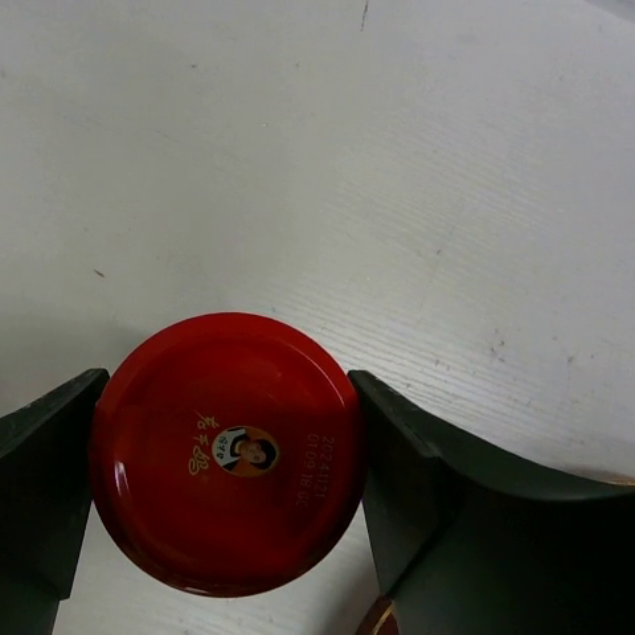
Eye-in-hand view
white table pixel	x=426, y=160
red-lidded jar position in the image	x=228, y=457
